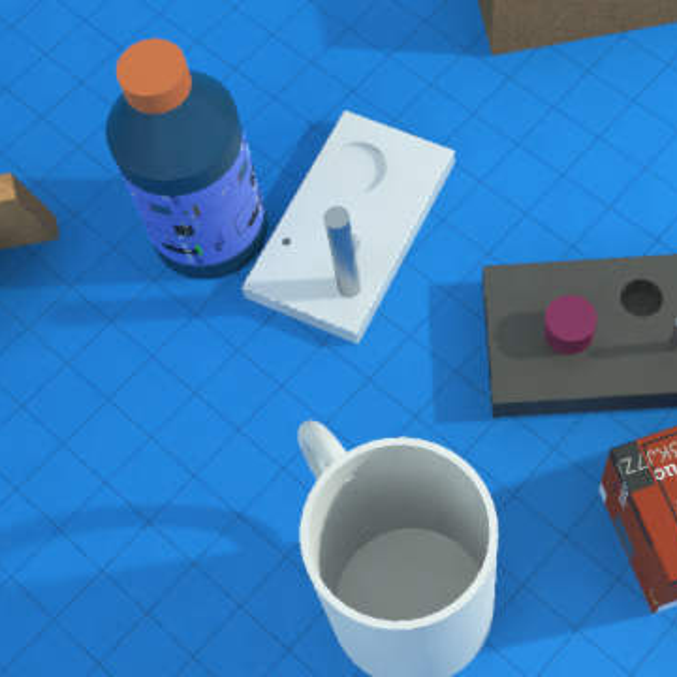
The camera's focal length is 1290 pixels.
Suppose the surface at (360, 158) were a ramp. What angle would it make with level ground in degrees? 0
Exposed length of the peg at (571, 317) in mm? 15
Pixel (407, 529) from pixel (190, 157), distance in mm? 196
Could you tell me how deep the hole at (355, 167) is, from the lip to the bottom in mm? 4
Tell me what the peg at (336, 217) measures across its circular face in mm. 12
